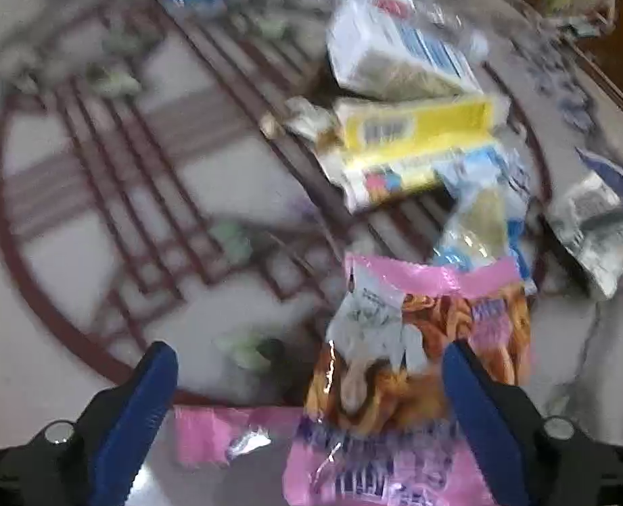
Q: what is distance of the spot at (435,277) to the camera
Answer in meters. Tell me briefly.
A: Seen from the camera, the spot at (435,277) lies at a depth of 0.171 meters.
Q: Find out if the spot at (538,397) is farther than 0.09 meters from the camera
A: Yes.
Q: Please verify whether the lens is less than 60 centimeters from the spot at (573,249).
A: Yes.
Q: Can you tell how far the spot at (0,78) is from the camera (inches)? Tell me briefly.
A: The distance between the lens and the spot at (0,78) is 9.5 inches.
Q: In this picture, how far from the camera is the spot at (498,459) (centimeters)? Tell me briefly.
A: In camera coordinates, the spot at (498,459) has a depth of 7.5 centimeters.
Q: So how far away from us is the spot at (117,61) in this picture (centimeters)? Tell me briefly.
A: The spot at (117,61) appears at a camera distance of 26.5 centimeters.
